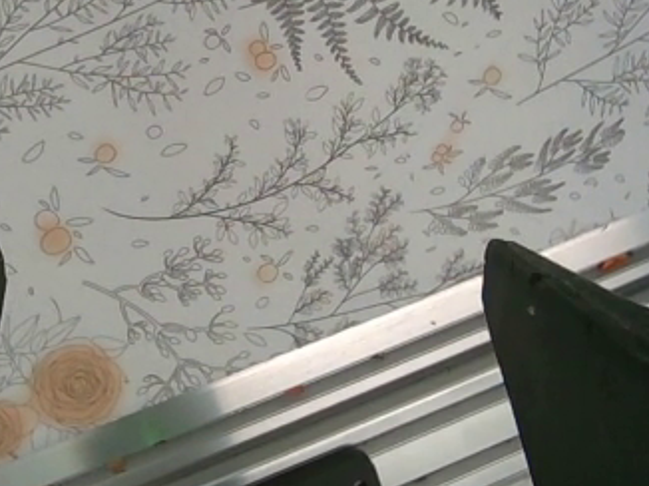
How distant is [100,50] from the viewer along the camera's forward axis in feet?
1.01

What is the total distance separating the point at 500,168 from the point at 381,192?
5.9cm

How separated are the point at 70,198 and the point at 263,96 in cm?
9.3

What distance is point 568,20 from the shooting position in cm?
36.7

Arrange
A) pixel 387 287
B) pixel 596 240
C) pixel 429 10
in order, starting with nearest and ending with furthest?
pixel 429 10 < pixel 387 287 < pixel 596 240

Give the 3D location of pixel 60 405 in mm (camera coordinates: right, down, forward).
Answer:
(-116, 71, 341)

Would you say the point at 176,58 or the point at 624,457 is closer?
the point at 624,457

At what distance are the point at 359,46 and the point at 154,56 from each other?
9.0cm

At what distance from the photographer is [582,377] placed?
117 mm

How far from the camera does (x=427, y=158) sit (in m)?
0.36

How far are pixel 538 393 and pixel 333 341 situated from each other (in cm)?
24.2

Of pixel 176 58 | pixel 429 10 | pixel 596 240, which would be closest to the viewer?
pixel 176 58

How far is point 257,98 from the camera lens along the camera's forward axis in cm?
33.3

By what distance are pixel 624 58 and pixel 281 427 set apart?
0.24 metres

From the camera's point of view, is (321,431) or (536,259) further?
(321,431)

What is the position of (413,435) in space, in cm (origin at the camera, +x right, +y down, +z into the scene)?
(4.2, 9.2, 39.8)

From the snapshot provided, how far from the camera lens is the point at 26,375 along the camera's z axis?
333mm

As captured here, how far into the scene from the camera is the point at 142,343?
345 mm

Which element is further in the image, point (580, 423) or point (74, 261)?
point (74, 261)

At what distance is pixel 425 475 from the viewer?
404 mm

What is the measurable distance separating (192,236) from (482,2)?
6.59 inches

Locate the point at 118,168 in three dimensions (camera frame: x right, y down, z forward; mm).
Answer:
(-87, -32, 323)

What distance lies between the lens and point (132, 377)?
347mm
